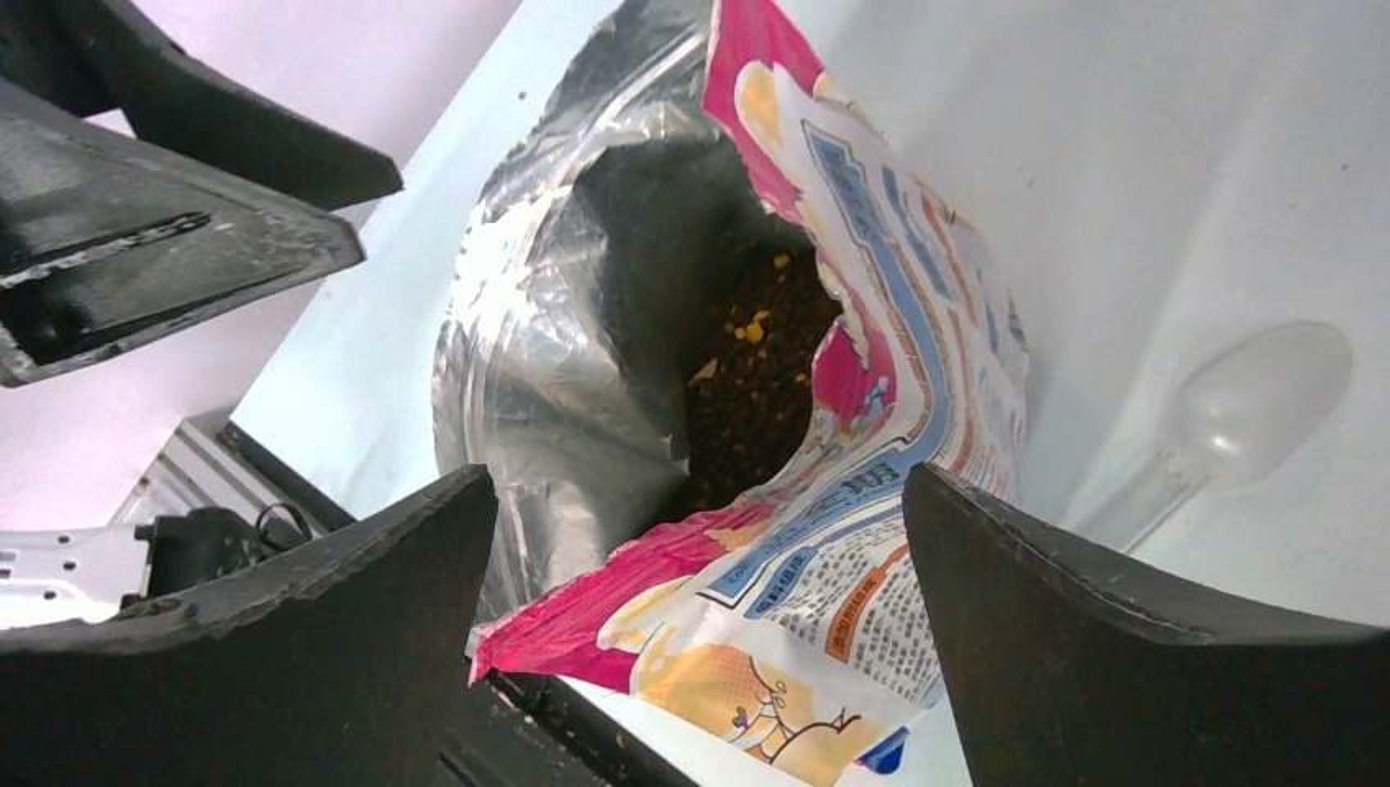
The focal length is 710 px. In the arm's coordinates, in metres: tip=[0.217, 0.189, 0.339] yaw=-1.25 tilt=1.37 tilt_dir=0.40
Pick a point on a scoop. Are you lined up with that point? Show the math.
Scoop: pixel (1261, 394)
Going straight down, the gripper lands at: (756, 530)
Offset right in the picture ~ 0.222 m
Offset up in the picture ~ 0.131 m
Picture right, in the arm's axes = (cos(yaw), sin(yaw)) = (cos(-1.25), sin(-1.25)) = (0.315, -0.949)
Picture up, in the arm's axes = (-sin(yaw), cos(yaw)) = (0.949, 0.315)
Move = offset right * picture right + offset up * picture up = 0.222 * (0.315, -0.949) + 0.131 * (0.949, 0.315) = (0.194, -0.169) m
Target = tip + move = (0.217, 0.189) + (0.194, -0.169) = (0.411, 0.020) m
Distance to move = sqrt(0.194**2 + (-0.169)**2) = 0.257 m
Lined up (within 0.02 m)? 0.257 >= 0.02, so no
